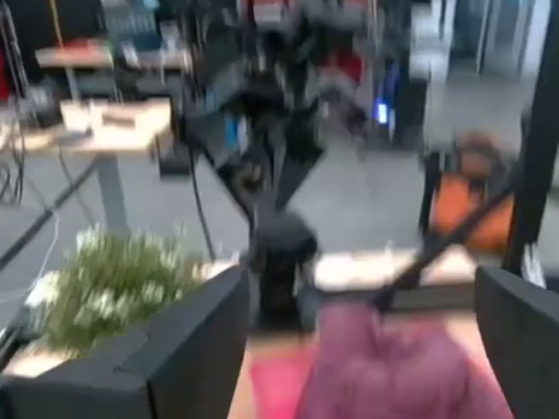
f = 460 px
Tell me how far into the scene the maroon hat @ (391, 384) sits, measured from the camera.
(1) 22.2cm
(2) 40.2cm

2

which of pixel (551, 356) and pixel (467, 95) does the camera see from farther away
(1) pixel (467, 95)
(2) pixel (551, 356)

1

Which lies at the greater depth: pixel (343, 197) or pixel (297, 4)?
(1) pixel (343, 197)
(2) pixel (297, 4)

1

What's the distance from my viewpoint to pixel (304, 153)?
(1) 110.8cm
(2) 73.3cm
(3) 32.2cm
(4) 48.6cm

4

